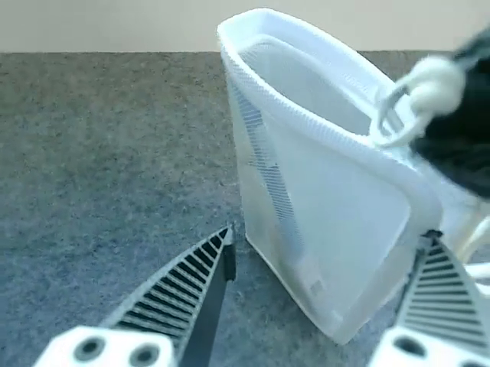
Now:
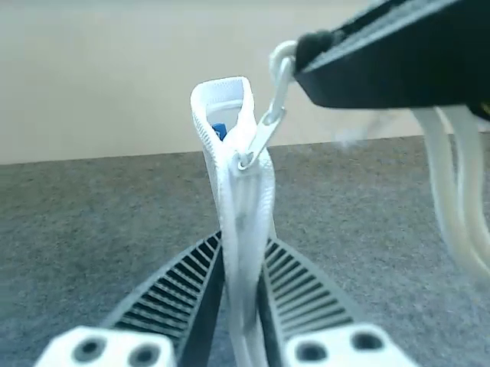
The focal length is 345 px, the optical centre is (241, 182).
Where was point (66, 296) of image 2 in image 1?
[57, 200]
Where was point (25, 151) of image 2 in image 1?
out of view
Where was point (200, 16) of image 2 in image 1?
out of view
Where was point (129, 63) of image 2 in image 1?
out of view
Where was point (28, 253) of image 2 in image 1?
[14, 156]
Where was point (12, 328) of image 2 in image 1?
[7, 229]
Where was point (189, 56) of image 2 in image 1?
out of view
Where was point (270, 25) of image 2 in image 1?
out of view
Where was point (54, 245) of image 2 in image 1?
[40, 149]
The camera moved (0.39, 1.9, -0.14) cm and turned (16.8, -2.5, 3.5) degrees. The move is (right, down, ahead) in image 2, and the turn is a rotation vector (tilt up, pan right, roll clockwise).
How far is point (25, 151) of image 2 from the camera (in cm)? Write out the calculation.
In image 1: out of view, so can't triangulate
Depth by eye ≈ 55.2 cm
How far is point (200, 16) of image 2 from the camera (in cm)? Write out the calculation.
In image 1: out of view, so can't triangulate
Depth by eye ≈ 47.0 cm
